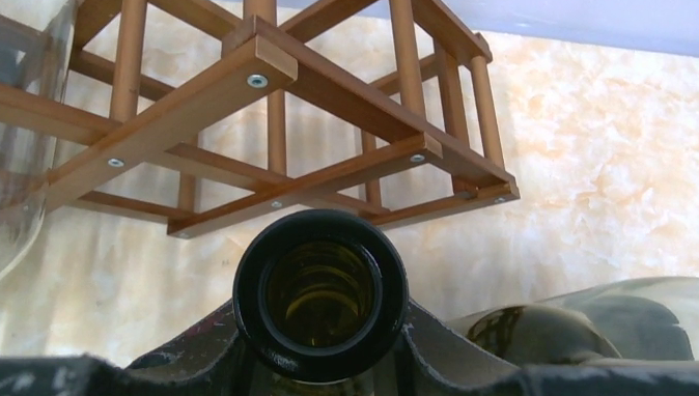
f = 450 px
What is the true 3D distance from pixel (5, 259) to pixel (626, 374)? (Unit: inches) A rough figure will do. approximately 10 inches
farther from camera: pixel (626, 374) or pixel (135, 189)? pixel (135, 189)
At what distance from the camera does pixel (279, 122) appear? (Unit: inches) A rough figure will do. approximately 12 inches
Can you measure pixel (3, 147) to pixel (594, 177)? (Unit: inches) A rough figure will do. approximately 18 inches
